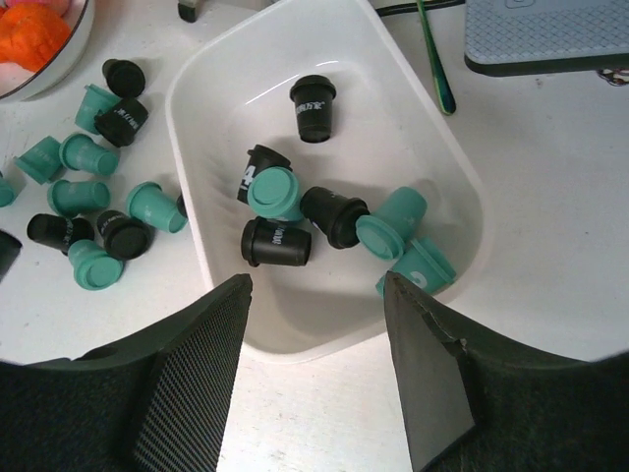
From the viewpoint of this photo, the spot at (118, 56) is 42.3 centimeters away.
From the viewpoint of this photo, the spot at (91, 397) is 4.8 centimeters away.
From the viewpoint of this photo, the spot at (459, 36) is 30.2 centimeters away.
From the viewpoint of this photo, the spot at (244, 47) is 29.8 centimeters away.
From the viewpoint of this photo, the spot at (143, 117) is 37.0 centimeters away.
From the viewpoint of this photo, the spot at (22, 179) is 40.9 centimeters away.
